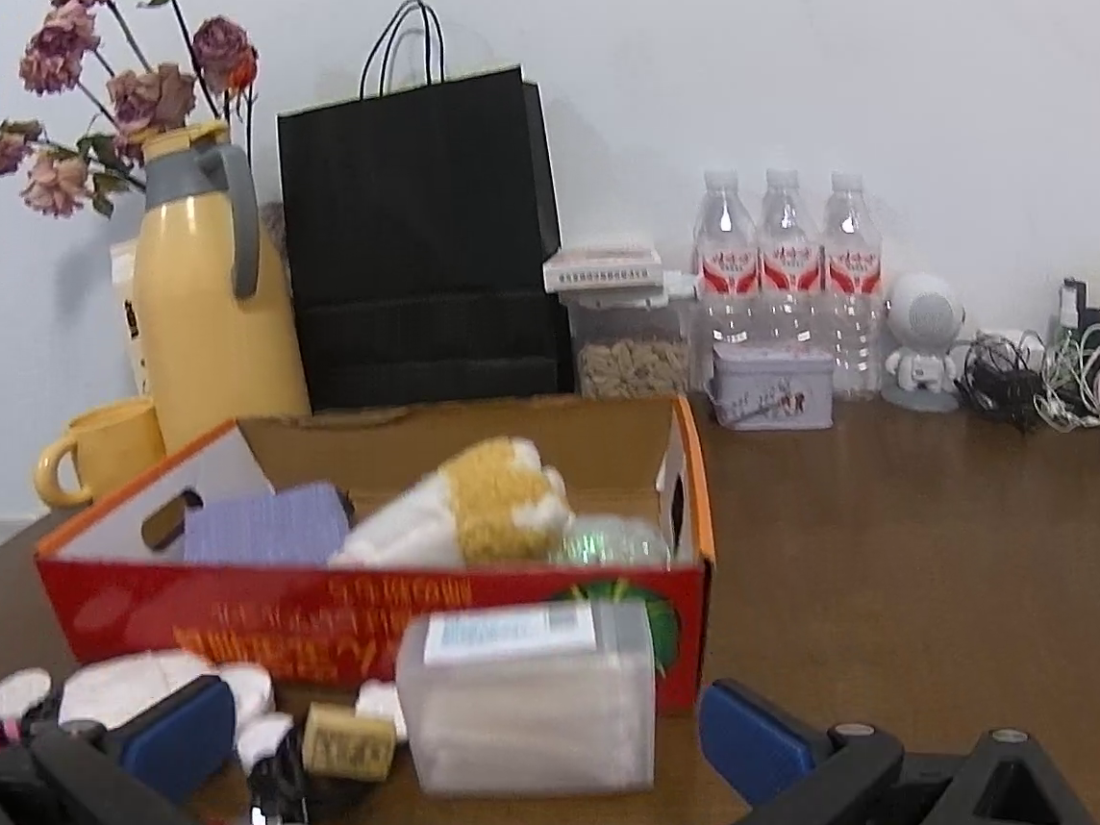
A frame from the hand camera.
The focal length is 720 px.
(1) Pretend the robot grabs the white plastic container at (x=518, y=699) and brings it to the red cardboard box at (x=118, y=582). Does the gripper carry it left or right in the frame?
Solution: Left.
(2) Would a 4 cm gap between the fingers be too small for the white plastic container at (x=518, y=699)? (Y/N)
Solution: Y.
